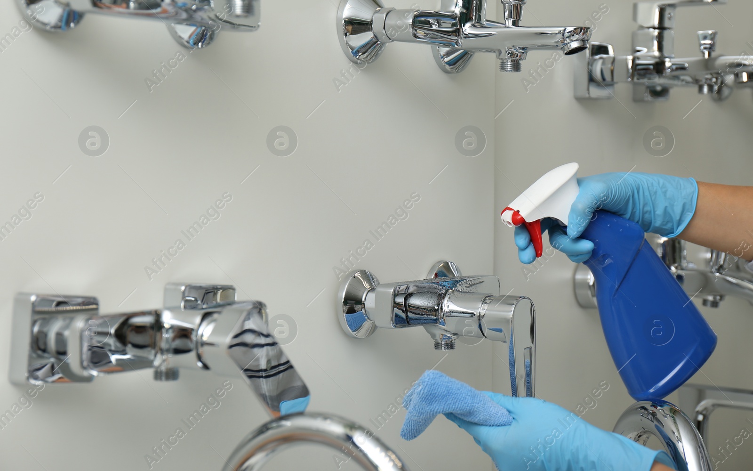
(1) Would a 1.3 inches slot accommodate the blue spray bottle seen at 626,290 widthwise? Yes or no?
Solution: no
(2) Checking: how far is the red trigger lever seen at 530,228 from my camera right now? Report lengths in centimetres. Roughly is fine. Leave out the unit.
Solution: 95
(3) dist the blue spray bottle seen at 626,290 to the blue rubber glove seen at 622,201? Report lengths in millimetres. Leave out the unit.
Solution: 129
